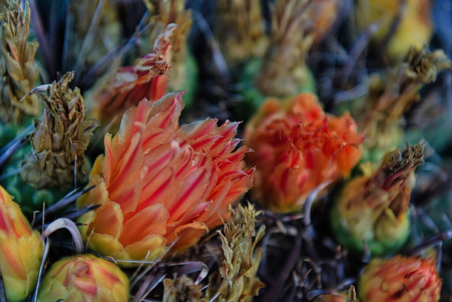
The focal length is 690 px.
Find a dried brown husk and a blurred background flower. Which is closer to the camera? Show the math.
Dried brown husk: pixel (58, 137), depth: about 18.1 cm
Blurred background flower: pixel (298, 150), depth: about 20.3 cm
Comparison: 18.1 < 20.3
Closer to the camera: dried brown husk
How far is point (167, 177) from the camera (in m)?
0.176
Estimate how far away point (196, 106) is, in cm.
24.2
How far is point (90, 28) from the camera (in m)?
0.219
